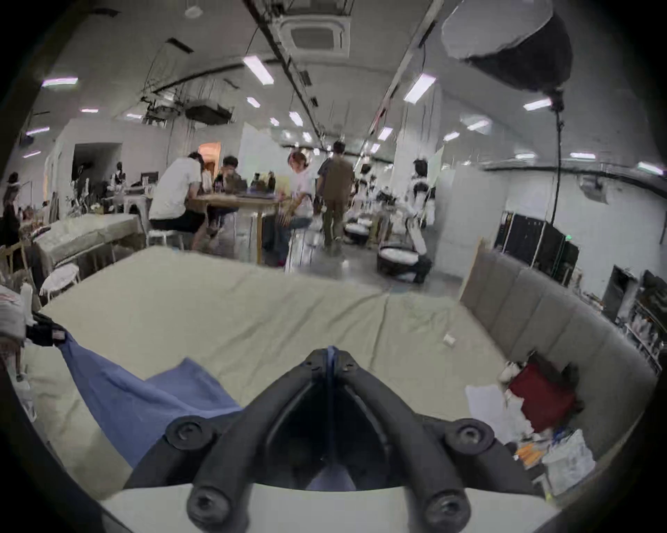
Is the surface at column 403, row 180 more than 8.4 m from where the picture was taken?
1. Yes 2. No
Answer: 2. No
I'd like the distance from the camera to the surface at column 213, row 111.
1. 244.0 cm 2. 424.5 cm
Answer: 2. 424.5 cm
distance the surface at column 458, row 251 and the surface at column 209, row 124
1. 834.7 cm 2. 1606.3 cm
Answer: 1. 834.7 cm
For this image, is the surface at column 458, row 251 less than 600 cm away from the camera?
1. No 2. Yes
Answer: 2. Yes
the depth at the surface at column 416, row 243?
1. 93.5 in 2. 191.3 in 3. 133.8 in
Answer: 1. 93.5 in
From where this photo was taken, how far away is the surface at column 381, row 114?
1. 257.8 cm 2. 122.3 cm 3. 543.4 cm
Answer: 3. 543.4 cm
